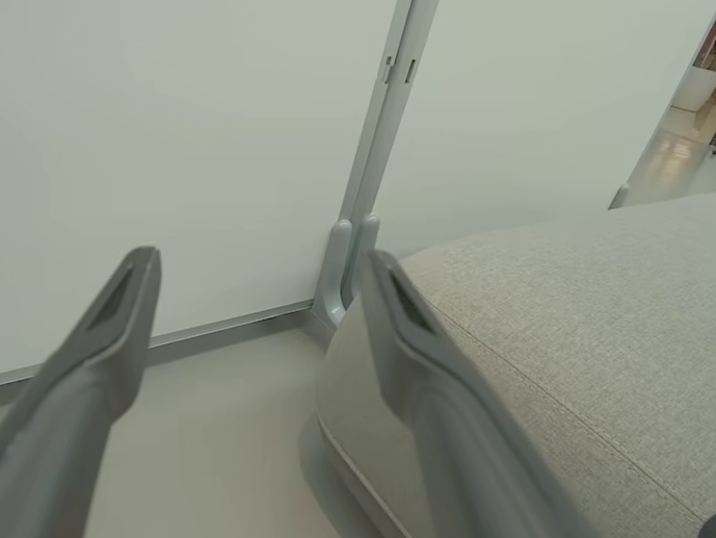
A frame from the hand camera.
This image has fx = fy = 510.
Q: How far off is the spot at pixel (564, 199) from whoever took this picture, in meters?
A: Approximately 1.330 meters.
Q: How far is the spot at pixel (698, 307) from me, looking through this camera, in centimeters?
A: The depth is 58.2 centimeters.
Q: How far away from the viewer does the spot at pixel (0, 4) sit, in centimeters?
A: Its depth is about 37.6 centimeters.
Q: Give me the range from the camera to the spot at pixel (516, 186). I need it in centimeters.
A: That's 115.2 centimeters.
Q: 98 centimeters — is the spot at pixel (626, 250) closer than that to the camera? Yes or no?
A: yes
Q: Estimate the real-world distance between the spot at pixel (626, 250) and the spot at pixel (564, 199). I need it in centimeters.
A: Around 69.5 centimeters.
